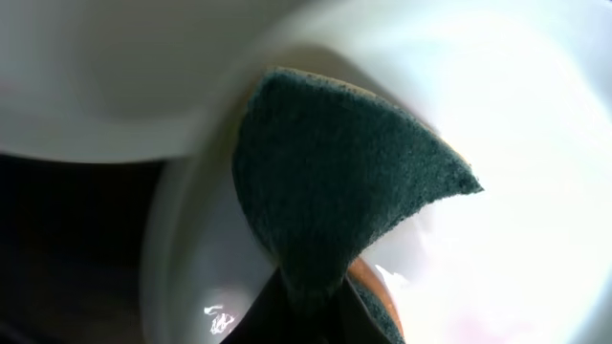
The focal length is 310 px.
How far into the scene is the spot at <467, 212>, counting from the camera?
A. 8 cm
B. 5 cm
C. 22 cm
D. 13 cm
D
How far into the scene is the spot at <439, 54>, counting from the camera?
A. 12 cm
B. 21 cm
A
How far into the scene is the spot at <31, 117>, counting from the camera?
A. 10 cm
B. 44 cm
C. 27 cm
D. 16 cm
A
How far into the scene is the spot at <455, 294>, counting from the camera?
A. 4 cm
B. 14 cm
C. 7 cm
B
